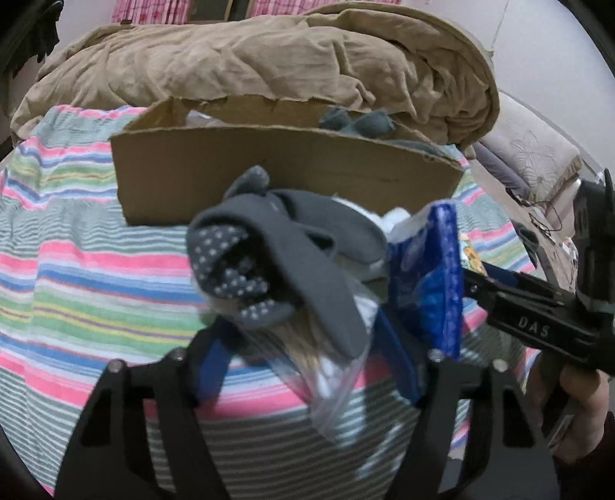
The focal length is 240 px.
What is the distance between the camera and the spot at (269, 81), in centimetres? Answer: 29.8cm
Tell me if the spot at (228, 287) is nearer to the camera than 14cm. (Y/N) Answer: Y
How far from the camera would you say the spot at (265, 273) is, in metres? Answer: 0.075m
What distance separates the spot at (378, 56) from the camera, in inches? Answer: 12.1in
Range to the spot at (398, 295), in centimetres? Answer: 11.4cm
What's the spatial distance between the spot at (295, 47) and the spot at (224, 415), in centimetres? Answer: 44.3cm
